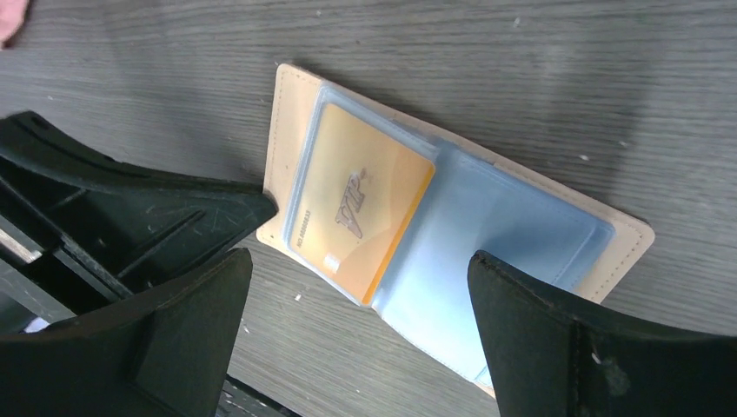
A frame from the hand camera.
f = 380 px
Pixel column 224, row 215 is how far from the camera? Close to 18.9 cm.
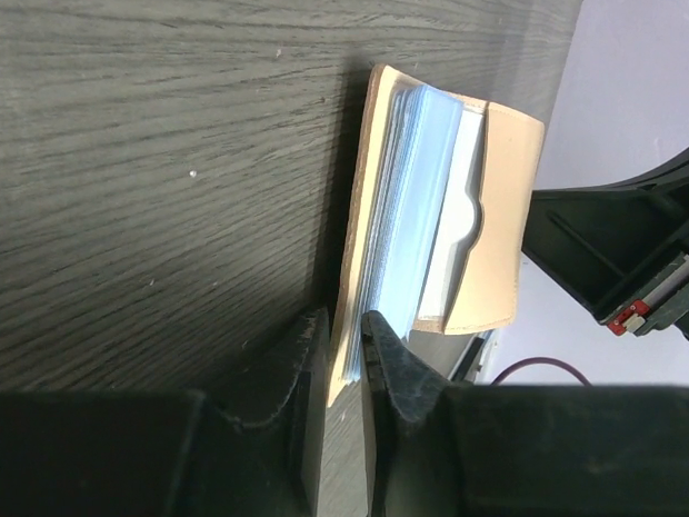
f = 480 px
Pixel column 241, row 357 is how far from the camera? Close to 12.1 cm.
